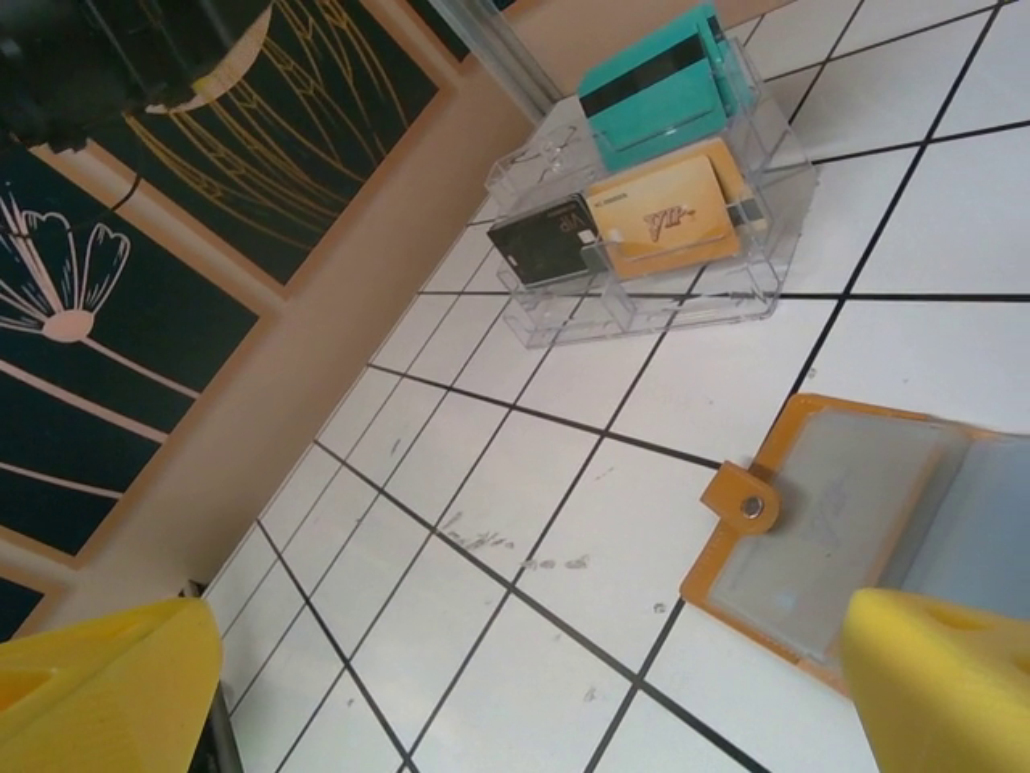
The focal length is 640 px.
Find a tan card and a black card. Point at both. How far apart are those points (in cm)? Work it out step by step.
Tan card: pixel (663, 213), depth ≈ 34.9 cm
Black card: pixel (544, 239), depth ≈ 42.0 cm
Offset across the image ≈ 6.2 cm
Depth offset = 42.0 - 34.9 = 7.1 cm
Distance = √(offset across the image² + depth offset²) = √(6.2² + 7.1²) = 9.4 cm
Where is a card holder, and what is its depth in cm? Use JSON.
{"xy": [845, 516], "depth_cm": 23.0}
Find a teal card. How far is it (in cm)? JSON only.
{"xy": [652, 79], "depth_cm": 34.1}
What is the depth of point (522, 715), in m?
0.289
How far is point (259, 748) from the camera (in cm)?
41.9
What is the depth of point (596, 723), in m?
0.262
